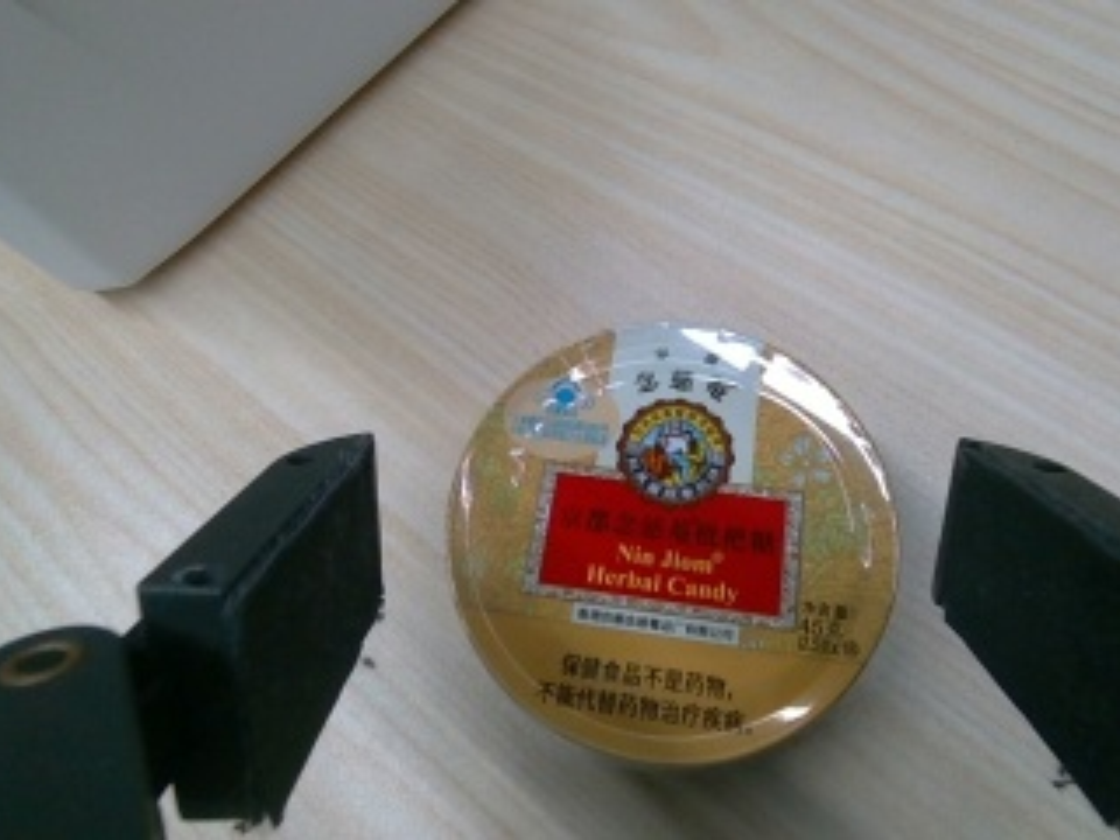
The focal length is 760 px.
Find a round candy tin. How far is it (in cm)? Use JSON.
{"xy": [673, 533], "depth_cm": 11.7}
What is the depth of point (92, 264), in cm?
15.1
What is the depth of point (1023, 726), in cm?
12.6
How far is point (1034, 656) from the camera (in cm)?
8.1
